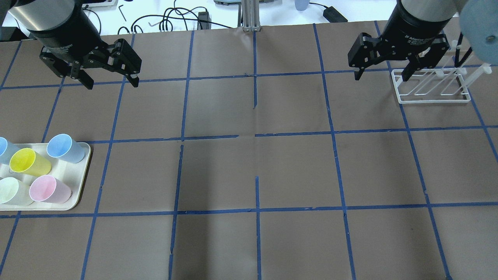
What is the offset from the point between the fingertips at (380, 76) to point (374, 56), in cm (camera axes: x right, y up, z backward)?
-3.7, 2.1, 5.7
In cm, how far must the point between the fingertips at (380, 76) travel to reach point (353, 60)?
9.4
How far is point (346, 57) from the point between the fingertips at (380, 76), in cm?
9.8
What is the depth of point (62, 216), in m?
0.807
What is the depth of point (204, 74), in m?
0.995
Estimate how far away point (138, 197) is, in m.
0.820
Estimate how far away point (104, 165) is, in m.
0.868
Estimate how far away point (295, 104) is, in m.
0.926
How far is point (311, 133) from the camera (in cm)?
87.3
